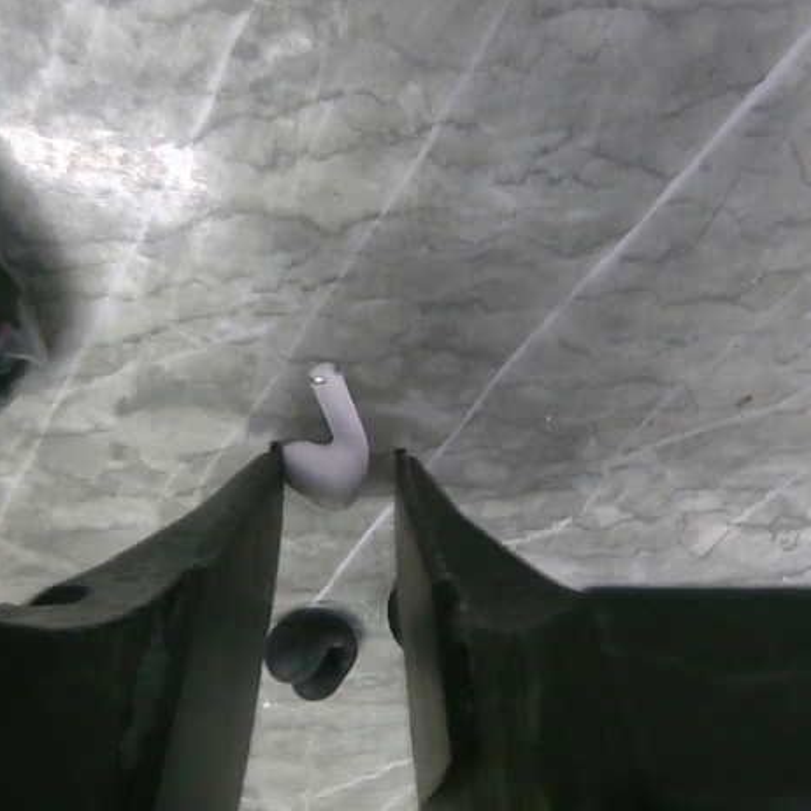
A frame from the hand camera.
Is the white earbud at x=325, y=473 left or right of the gripper, and by how much in m?
=> Left: 0.002 m.
